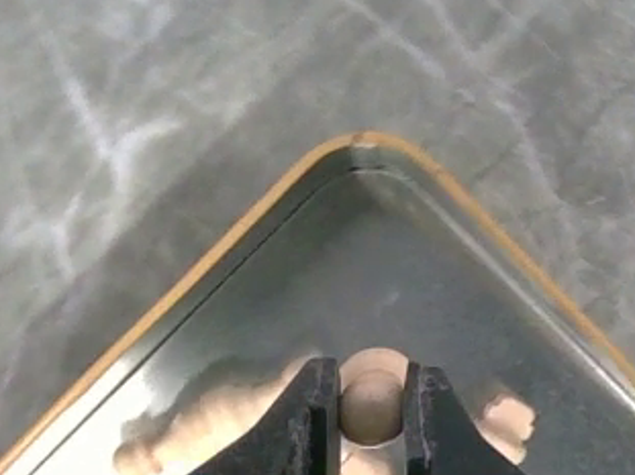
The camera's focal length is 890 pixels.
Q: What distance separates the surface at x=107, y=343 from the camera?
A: 9.6 in
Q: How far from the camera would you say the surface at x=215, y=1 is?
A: 9.7 in
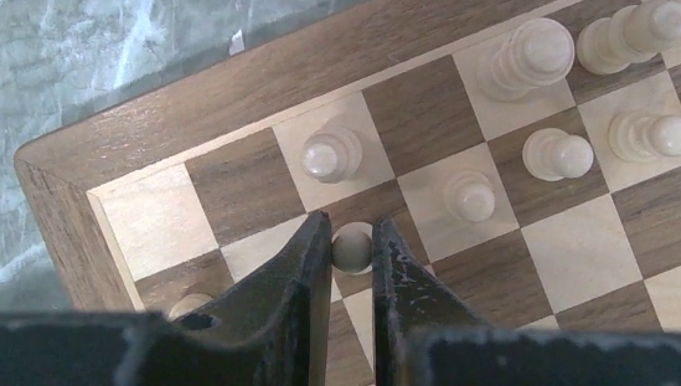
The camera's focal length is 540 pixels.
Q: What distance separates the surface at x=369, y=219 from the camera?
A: 6.8 in
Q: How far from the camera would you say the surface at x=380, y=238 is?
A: 4.8 in
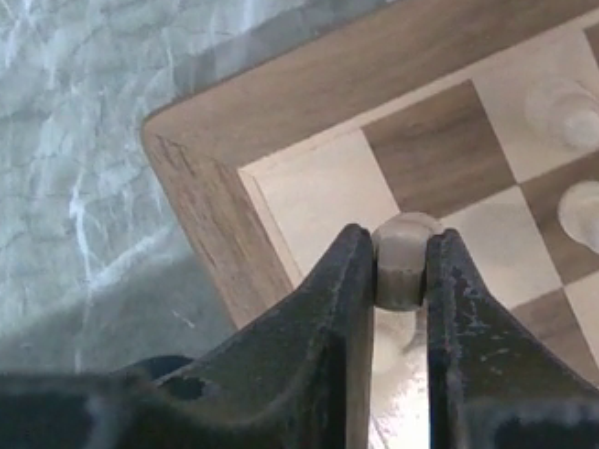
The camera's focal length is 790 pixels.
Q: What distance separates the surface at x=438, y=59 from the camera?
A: 7.7 in
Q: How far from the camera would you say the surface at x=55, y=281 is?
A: 10.0 in
